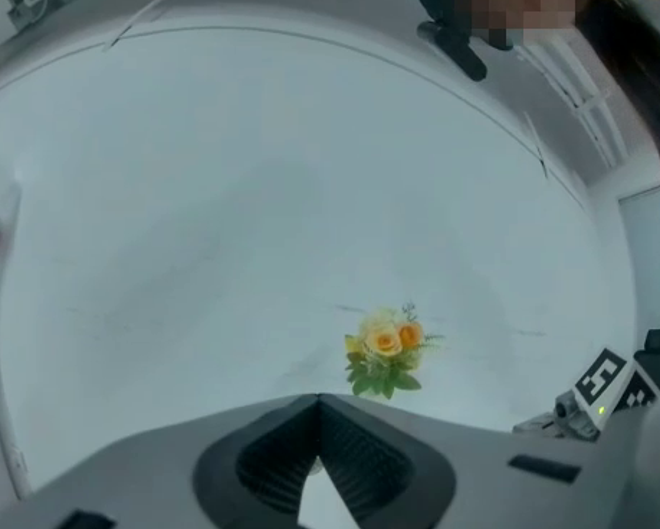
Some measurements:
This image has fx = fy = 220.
(1) From pixel (363, 171), how far is pixel (472, 419)? Answer in cm. Leave out the unit.
Solution: 80.9
(2) Estimate the true distance between pixel (133, 232) and pixel (411, 105). Answer in cm. Leave out the unit.
Solution: 98.6
(3) Estimate how far from the lens pixel (411, 105) is. Answer in cm. Leave out the unit.
Solution: 72.5
(4) What depth does the camera see pixel (133, 232) at? Answer in cm. Leave out the unit.
Solution: 38.7
